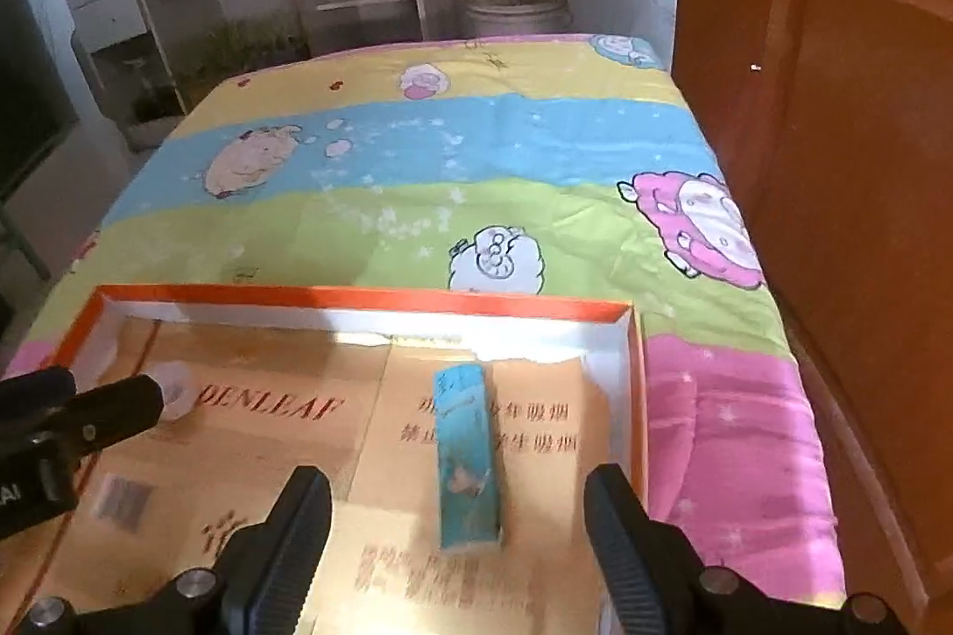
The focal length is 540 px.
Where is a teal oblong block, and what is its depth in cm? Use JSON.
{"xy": [468, 457], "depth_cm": 20.3}
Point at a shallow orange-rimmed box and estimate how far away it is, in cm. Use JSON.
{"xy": [363, 299], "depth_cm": 24.3}
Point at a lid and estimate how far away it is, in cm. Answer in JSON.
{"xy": [176, 396], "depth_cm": 24.5}
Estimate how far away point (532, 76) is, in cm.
43.1
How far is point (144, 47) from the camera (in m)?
1.35
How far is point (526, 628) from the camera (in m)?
0.17
